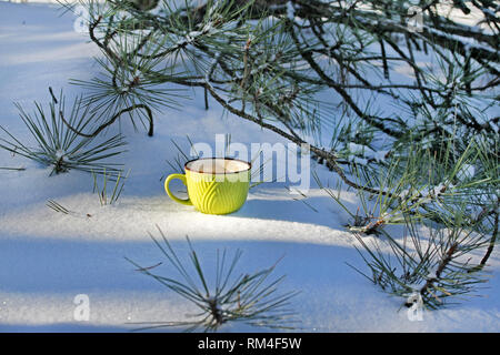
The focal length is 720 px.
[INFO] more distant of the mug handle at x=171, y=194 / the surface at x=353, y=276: the mug handle at x=171, y=194
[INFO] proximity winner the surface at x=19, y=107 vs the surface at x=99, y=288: the surface at x=99, y=288
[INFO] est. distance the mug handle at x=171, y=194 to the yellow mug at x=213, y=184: 8.1cm
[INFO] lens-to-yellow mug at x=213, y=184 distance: 101.0cm
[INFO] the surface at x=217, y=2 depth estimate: 106.5cm
